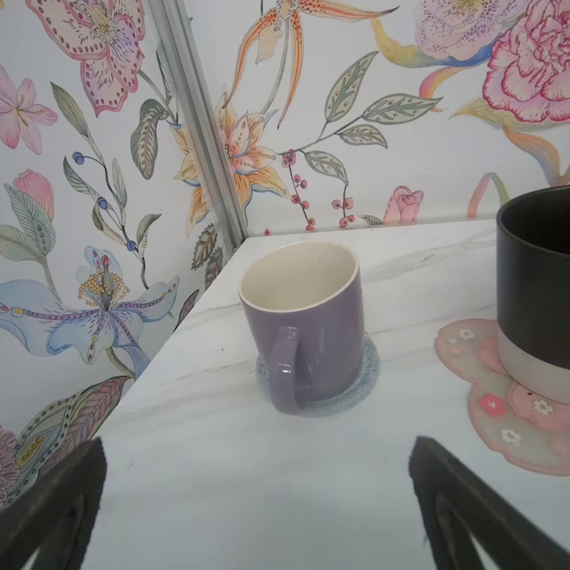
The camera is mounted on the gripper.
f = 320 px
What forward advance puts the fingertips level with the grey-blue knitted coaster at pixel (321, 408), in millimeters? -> 110 mm
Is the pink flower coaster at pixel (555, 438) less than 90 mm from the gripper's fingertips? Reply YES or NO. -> NO
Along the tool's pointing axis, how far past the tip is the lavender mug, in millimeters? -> 99 mm
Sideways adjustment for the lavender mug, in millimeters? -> Right: 31 mm
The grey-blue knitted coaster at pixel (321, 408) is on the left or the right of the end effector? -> Right
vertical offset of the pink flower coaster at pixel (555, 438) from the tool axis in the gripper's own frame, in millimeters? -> Down: 72 mm
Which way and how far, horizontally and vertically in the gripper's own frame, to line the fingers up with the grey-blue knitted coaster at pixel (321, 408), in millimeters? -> Right: 47 mm and down: 102 mm
